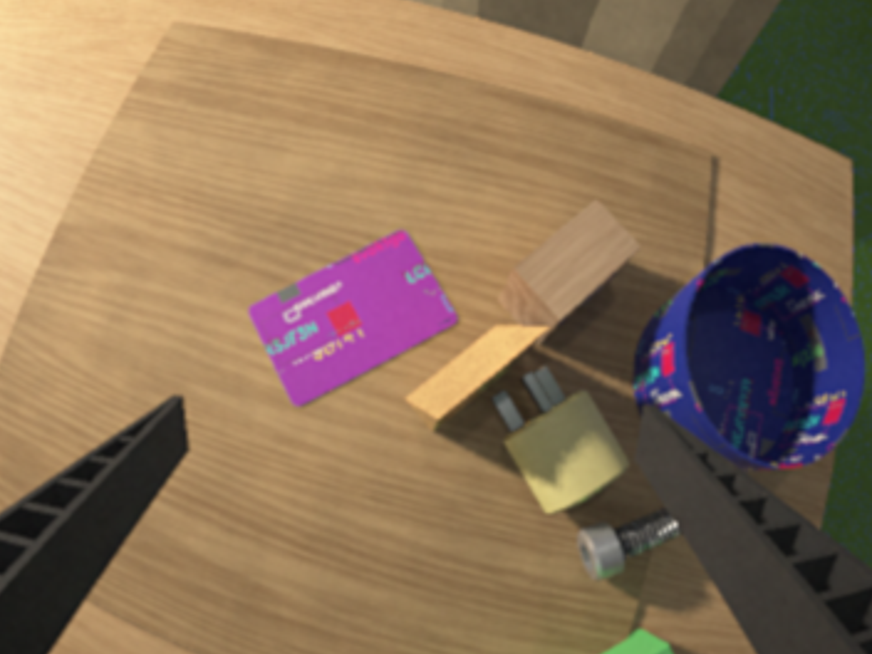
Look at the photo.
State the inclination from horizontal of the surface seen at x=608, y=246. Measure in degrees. 0 degrees
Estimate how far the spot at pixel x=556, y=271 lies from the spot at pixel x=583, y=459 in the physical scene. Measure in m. 0.077 meters
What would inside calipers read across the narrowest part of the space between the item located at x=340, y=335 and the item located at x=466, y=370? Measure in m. 0.013 meters
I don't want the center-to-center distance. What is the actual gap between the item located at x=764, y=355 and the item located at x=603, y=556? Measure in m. 0.020 meters
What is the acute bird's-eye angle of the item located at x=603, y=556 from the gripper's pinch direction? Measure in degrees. 17 degrees
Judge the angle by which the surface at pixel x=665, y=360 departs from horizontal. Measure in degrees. 89 degrees
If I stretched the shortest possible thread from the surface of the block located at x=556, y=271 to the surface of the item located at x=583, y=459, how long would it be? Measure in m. 0.012 meters
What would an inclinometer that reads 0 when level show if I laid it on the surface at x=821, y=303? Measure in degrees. 89 degrees
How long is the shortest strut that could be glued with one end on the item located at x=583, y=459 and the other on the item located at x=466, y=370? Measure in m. 0.005 meters
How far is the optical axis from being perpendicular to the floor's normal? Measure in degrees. 75 degrees
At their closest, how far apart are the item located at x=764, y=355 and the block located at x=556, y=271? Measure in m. 0.027 meters
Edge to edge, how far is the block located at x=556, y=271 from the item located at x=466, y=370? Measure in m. 0.009 meters
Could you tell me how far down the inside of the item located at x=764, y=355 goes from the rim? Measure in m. 0.056 meters
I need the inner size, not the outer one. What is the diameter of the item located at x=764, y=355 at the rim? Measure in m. 0.093 meters
